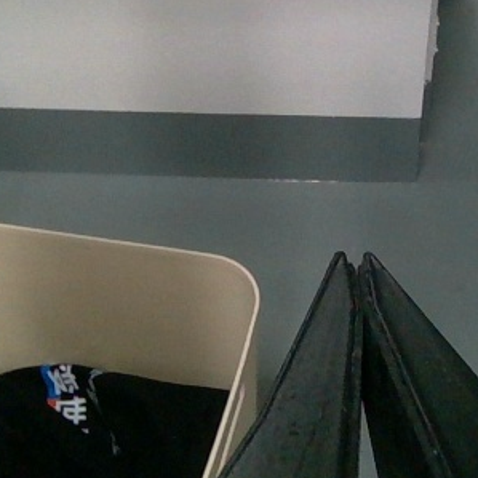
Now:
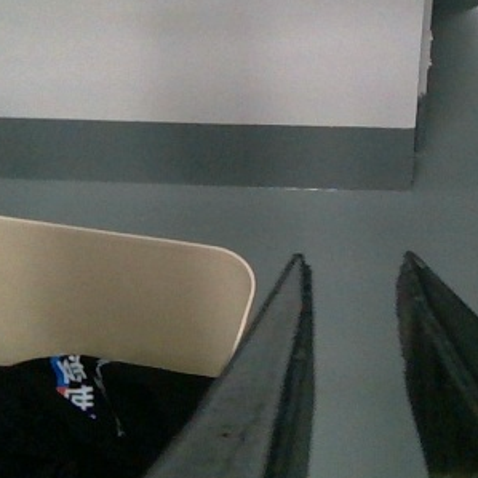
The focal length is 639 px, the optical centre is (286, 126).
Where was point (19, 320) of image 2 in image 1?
[7, 328]
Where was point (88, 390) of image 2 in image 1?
[81, 402]
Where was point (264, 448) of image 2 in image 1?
on the gripper
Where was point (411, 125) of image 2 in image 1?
[417, 114]
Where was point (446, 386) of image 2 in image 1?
on the gripper
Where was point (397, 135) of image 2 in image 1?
[402, 124]
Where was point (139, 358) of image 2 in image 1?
[135, 368]
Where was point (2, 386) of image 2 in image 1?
out of view
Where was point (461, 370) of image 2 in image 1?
on the gripper
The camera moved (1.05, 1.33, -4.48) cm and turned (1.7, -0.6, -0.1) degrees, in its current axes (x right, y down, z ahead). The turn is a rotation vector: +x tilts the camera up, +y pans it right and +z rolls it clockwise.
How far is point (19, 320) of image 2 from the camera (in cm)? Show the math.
Same point in image 1: (7, 328)
Lens distortion: small
With the camera's turn undone = (7, 328) rotated by (-1.7, 0.6, 0.1) degrees = (12, 348)
Disparity in y = 348 - 320 = 28 px
Pixels from centre = 348 - 126 = 222 px
Depth = (focal length × move down - pixels from centre × move ahead) / disparity = (639 × 1.33 - 222 × (-4.48)) / 28 = (849.87 - (-994.56)) / 28 = 1844.43 / 28 = 65.9 cm
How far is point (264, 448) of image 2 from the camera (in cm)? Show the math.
Same point in image 1: it moves with the camera, so can't triangulate
Depth by eye ≈ 6.2 cm
